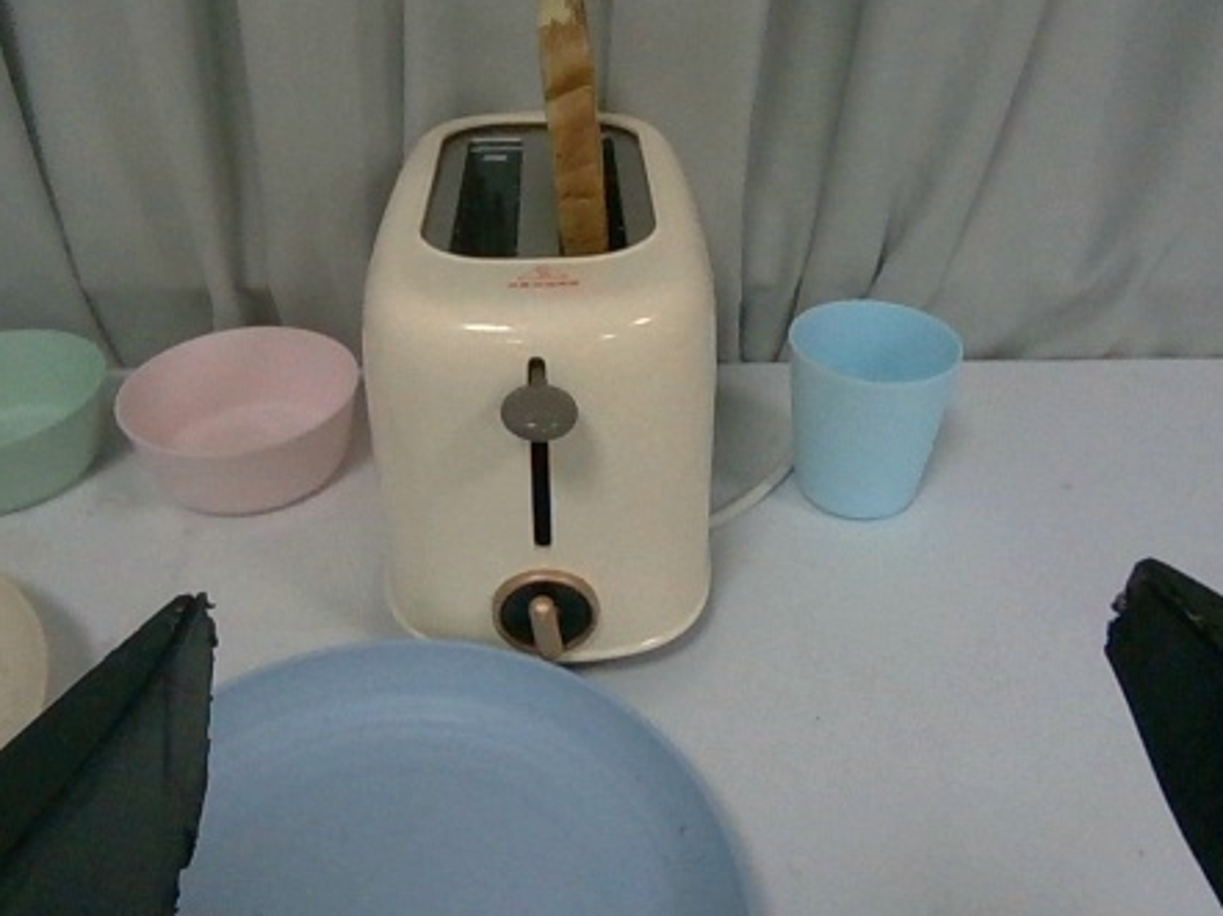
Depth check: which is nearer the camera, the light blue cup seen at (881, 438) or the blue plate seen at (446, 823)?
blue plate
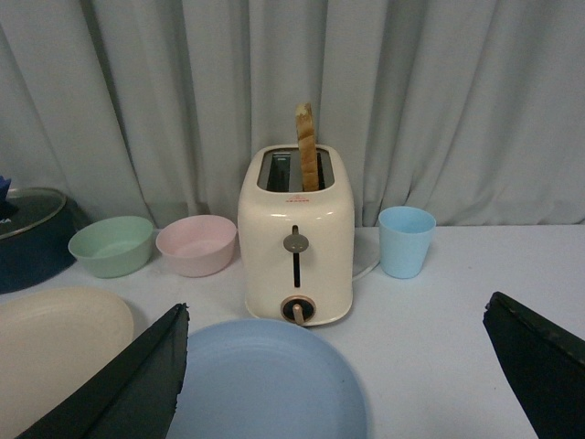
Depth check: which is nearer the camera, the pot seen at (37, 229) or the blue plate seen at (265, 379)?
blue plate
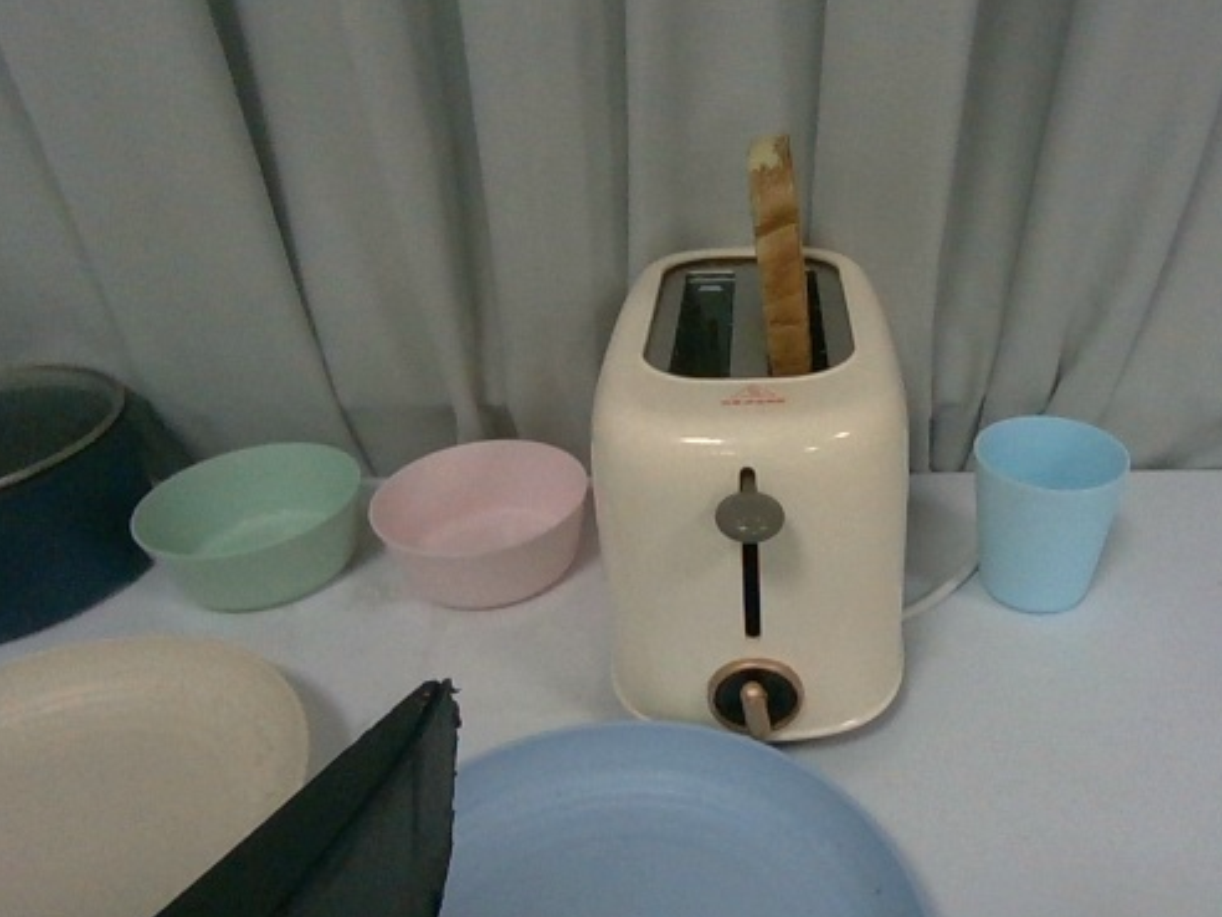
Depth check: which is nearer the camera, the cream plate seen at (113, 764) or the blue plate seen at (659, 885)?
blue plate
